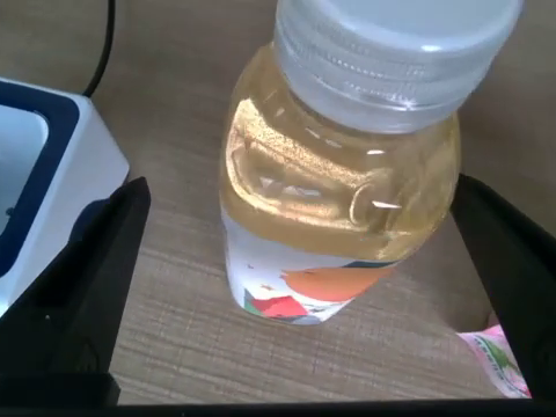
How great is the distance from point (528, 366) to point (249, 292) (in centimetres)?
9.7

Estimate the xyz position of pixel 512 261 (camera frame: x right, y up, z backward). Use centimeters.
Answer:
(5.5, -1.2, -9.0)

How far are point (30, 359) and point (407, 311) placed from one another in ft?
0.63

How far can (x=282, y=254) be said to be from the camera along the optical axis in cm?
10.0

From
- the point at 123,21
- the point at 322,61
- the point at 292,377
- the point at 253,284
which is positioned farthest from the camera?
the point at 123,21

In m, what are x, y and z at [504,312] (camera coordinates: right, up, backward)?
(0.055, -0.025, -0.094)

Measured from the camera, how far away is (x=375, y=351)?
0.20 m

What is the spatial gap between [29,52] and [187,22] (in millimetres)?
116

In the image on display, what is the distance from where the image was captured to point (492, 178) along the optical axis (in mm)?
256

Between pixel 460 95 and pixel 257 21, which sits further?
pixel 257 21

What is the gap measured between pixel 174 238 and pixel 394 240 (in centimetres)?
15.6

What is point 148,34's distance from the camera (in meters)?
0.28

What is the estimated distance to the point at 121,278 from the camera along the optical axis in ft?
0.31

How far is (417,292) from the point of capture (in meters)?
0.22

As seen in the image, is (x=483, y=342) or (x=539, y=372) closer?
(x=539, y=372)

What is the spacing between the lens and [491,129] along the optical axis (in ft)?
0.89

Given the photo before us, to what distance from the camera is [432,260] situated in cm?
22.8

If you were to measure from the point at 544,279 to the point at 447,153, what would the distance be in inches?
1.31

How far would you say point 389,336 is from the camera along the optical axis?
0.684 ft

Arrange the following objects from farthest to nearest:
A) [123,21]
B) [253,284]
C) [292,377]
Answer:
[123,21] > [292,377] > [253,284]

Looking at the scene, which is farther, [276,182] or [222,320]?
[222,320]

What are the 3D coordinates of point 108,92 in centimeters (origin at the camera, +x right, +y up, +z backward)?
(-11.8, 8.1, -25.7)

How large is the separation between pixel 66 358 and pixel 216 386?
0.450ft
